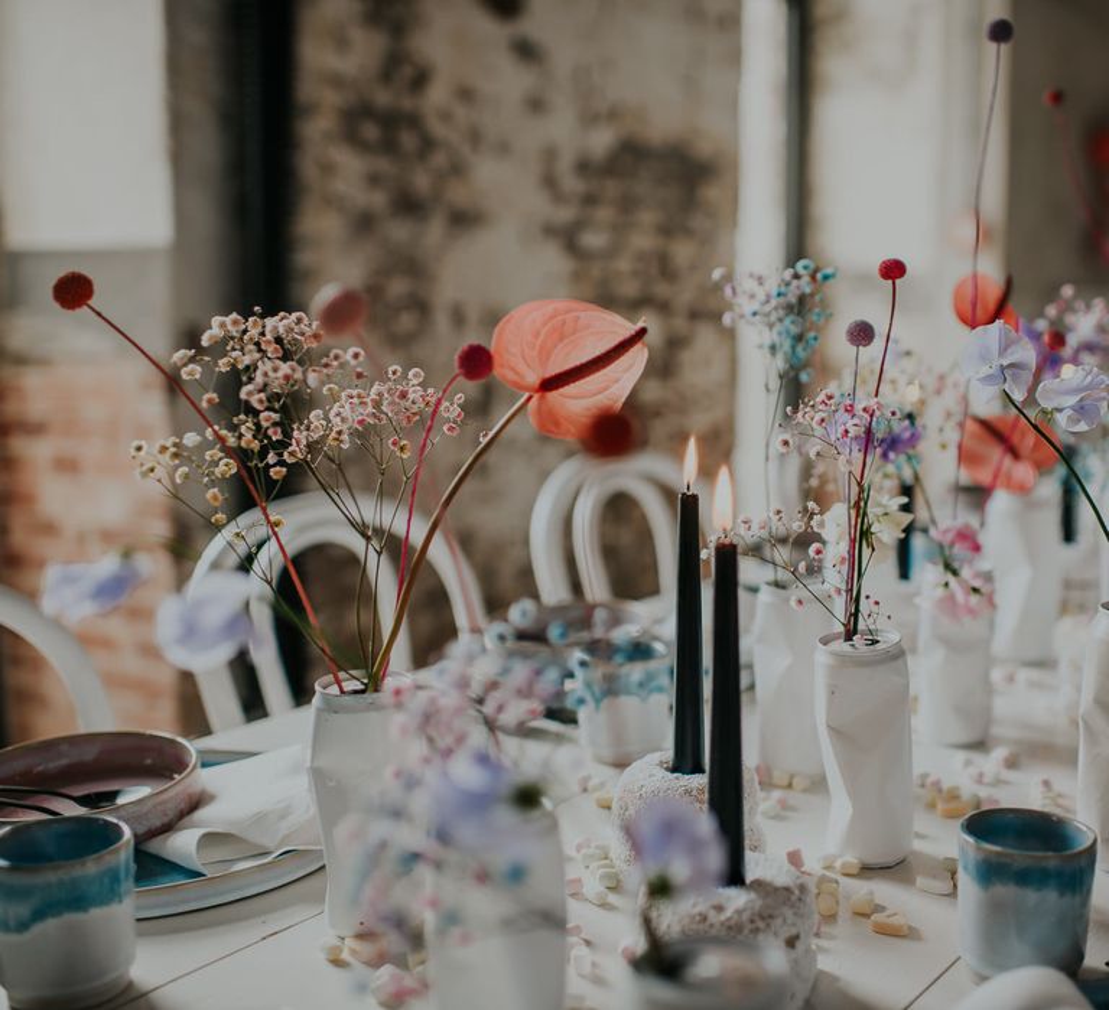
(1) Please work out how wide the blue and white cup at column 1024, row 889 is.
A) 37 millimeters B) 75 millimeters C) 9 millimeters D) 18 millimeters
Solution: B
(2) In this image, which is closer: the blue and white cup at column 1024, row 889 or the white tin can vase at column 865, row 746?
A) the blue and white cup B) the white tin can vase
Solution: A
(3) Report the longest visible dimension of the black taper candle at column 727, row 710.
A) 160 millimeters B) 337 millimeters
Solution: A
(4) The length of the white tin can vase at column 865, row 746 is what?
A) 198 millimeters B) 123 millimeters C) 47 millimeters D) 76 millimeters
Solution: B
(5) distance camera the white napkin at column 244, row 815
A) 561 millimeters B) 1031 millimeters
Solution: B
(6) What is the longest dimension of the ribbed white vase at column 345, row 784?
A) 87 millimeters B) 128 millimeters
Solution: B
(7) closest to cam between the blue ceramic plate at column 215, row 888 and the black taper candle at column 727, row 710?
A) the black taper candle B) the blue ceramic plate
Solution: A
